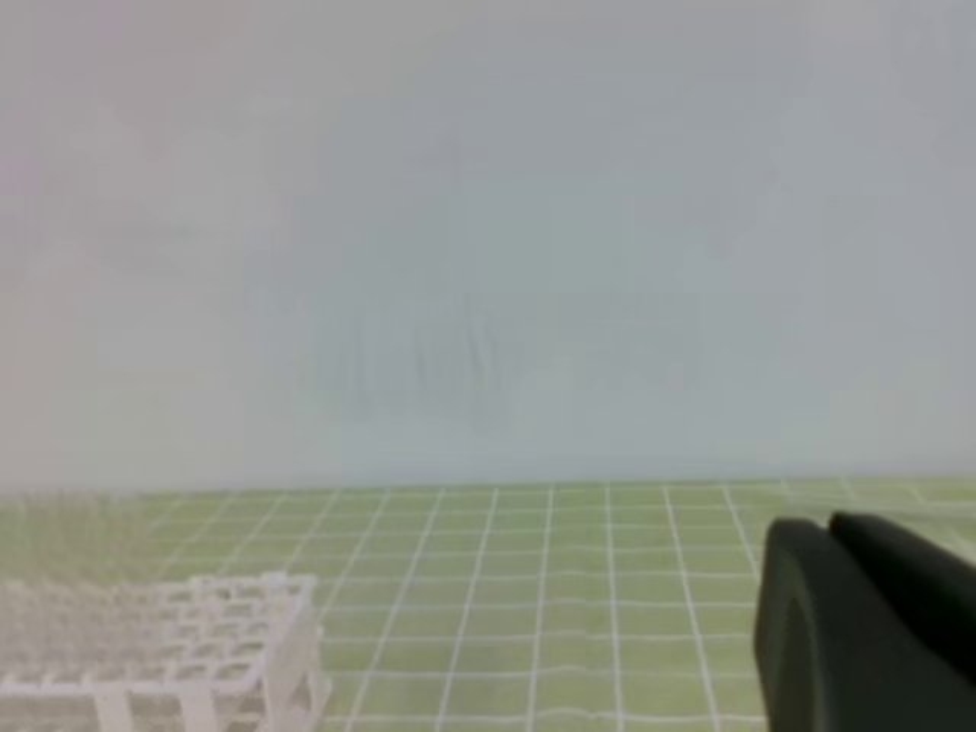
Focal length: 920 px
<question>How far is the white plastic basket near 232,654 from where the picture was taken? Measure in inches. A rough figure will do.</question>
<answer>Approximately 17 inches</answer>
